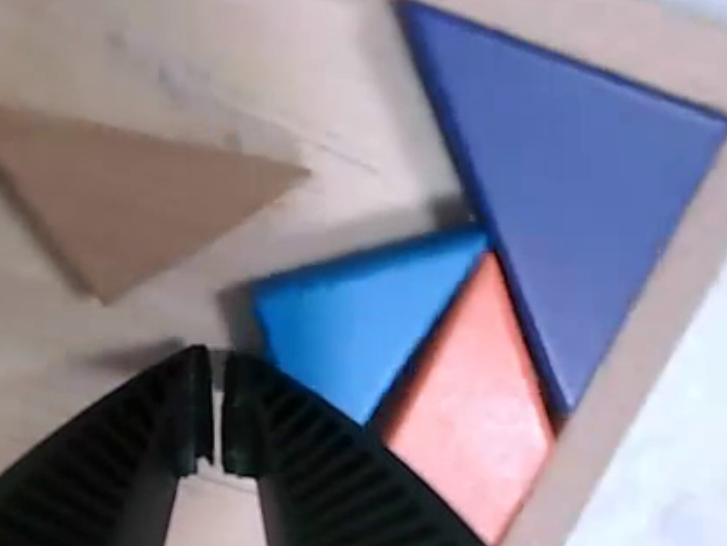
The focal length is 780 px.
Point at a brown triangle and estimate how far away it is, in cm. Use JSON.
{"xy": [122, 184], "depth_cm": 10.8}
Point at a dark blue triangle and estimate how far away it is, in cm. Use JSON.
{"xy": [574, 159], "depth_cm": 10.7}
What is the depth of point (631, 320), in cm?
11.4
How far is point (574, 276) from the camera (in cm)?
11.1
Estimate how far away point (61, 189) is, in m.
0.107
